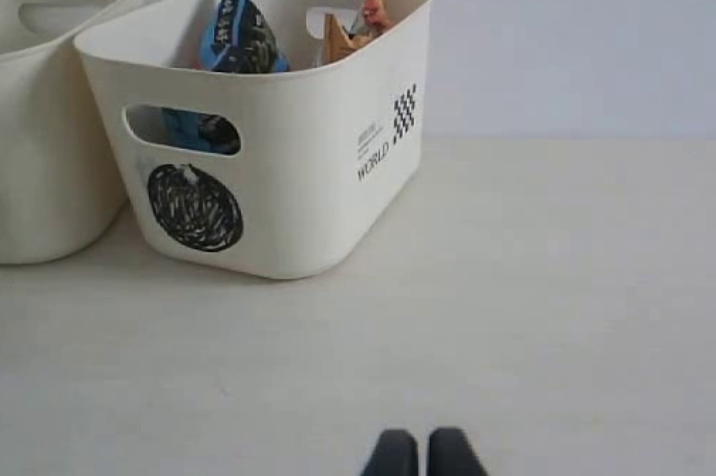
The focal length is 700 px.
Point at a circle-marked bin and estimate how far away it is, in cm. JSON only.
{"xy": [281, 210], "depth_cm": 42.9}
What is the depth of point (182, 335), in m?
0.423
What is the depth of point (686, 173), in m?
0.604
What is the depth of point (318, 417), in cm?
36.8
